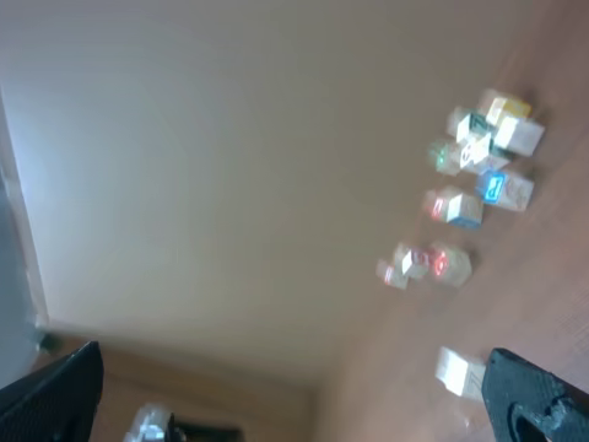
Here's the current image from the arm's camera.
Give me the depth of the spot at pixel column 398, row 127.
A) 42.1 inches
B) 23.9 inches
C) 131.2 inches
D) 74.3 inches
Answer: B
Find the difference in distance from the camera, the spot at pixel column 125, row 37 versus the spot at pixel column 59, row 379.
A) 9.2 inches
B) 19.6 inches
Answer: B
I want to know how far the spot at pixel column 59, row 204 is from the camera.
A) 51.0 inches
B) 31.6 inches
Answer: B
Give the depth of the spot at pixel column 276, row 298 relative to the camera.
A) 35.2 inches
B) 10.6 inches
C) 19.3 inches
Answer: A
